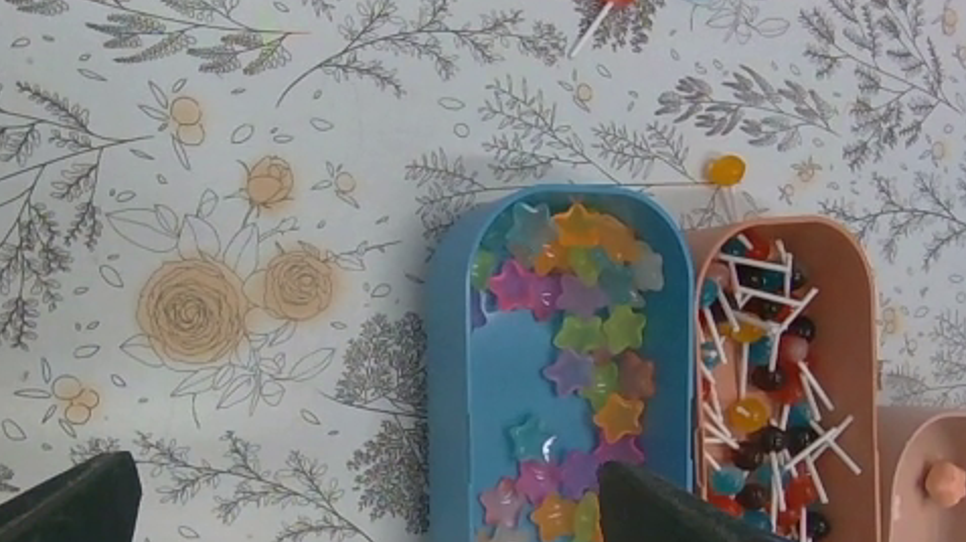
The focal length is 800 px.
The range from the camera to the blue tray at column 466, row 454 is 28.6 cm.
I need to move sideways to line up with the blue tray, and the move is 3.4 cm to the right.
